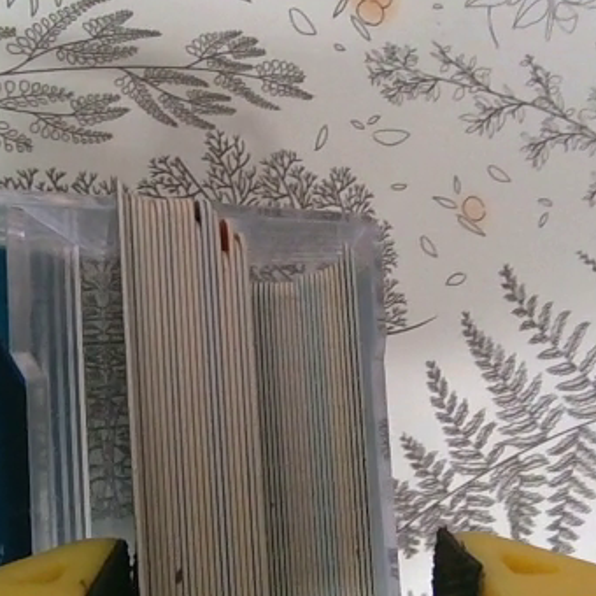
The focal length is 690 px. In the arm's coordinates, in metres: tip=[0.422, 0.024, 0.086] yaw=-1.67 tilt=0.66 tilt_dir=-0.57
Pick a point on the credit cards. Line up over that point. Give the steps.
Credit cards: pixel (255, 465)
Where the gripper would land: (275, 561)
Error right in the picture ≈ -0.003 m
Error up in the picture ≈ 0.014 m
Picture right, in the arm's axes = (cos(yaw), sin(yaw)) = (cos(-1.67), sin(-1.67)) = (-0.099, -0.995)
Picture up, in the arm's axes = (-sin(yaw), cos(yaw)) = (0.995, -0.099)
Move = error right × picture right + error up × picture up = -0.003 × (-0.099, -0.995) + 0.014 × (0.995, -0.099) = (0.014, 0.002) m
New position = tip + move = (0.422, 0.024) + (0.014, 0.002) = (0.436, 0.026) m
Distance to move = √(0.014² + 0.002²) = 0.014 m
Lined up before the move (within 0.02 m)? 0.014 < 0.02, so yes
